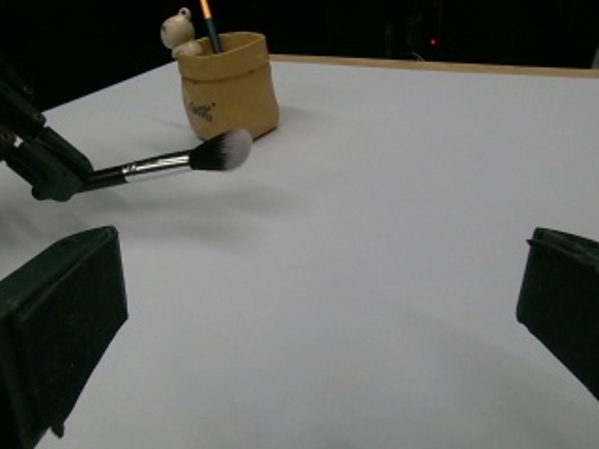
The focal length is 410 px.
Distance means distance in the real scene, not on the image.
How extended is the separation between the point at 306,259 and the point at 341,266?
20 mm

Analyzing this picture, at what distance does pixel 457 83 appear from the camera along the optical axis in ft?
1.292

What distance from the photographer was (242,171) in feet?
1.004

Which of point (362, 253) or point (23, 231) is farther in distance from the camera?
point (23, 231)

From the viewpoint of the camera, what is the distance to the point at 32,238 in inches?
10.53

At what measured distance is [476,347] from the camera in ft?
0.520

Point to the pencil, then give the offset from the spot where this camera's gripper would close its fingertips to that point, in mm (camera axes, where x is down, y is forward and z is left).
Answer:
[208,19], offset (-182, 232, 82)

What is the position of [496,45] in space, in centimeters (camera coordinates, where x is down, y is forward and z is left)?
(-69.6, 160.4, -76.8)

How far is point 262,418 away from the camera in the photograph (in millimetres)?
146

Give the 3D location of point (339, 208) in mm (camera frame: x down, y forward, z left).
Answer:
(-10, 248, -24)

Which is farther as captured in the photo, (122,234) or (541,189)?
(122,234)

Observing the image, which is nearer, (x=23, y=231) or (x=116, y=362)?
(x=116, y=362)

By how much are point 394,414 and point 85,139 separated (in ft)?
1.310

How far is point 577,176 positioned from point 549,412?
16.1cm

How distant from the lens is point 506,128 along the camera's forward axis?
304mm

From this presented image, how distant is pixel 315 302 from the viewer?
18.9 centimetres

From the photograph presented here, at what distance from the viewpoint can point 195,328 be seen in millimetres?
185

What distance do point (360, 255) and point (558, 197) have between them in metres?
0.117
